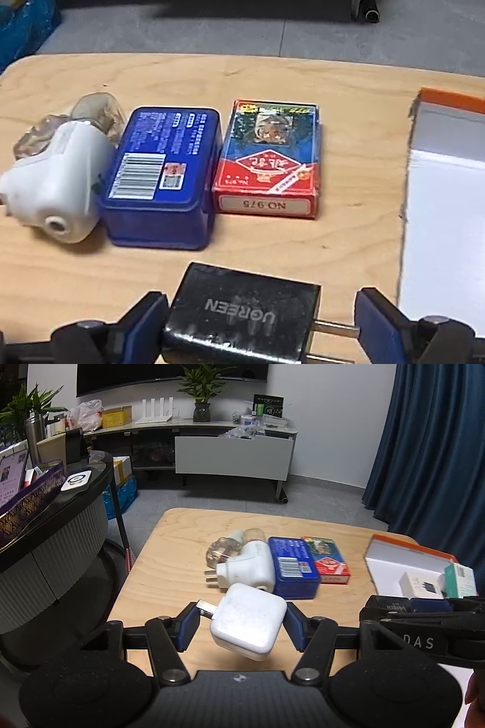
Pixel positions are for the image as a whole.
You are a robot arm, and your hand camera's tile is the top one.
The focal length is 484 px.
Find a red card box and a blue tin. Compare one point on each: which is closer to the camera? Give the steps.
Red card box: pixel (270, 158), depth ≈ 27.8 cm
Blue tin: pixel (159, 177), depth ≈ 25.1 cm
Compare the depths: 25.1 < 27.8
Closer: blue tin
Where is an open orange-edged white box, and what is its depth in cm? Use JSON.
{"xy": [449, 249], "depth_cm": 24.9}
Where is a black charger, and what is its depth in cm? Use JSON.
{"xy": [236, 326], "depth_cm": 12.6}
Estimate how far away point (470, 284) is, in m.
0.23
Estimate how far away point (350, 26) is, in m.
1.21
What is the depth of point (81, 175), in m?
0.24
